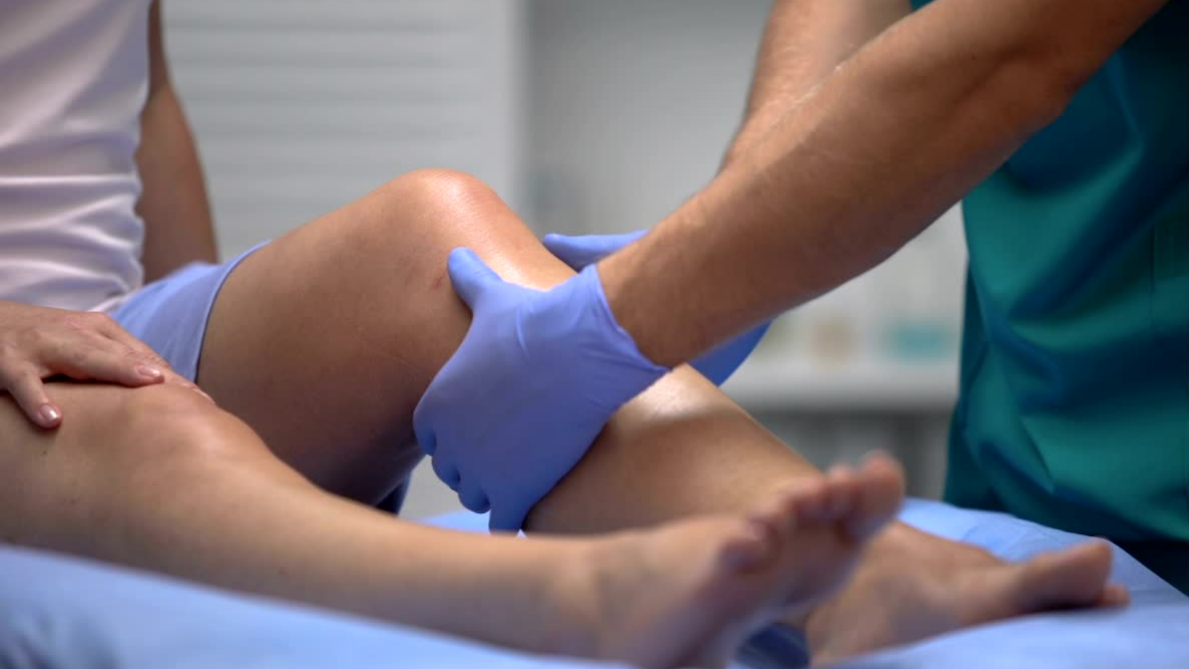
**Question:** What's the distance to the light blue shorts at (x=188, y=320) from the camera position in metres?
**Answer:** About 1.40 metres

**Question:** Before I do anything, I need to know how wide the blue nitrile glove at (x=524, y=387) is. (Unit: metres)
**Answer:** About 0.10 metres

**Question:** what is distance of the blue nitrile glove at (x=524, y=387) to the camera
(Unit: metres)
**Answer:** About 1.22 metres

